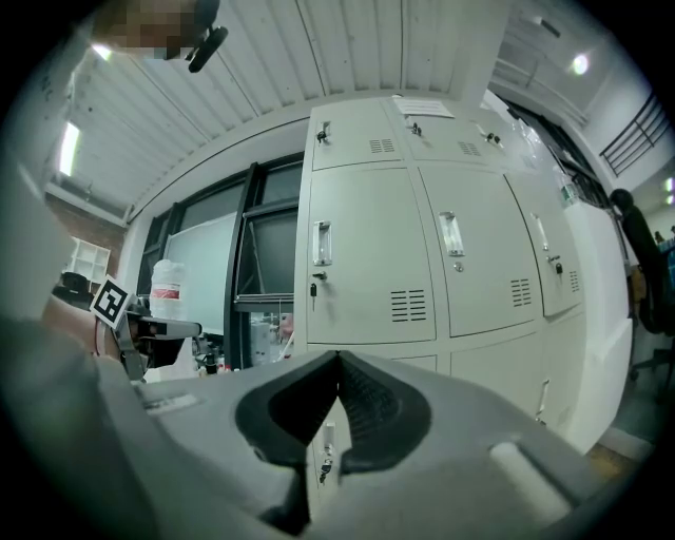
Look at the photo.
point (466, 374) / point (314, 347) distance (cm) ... 32.7
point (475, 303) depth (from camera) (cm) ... 26.8
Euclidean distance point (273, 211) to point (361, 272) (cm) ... 127.6
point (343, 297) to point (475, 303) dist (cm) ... 28.1
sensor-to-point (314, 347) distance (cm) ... 31.1
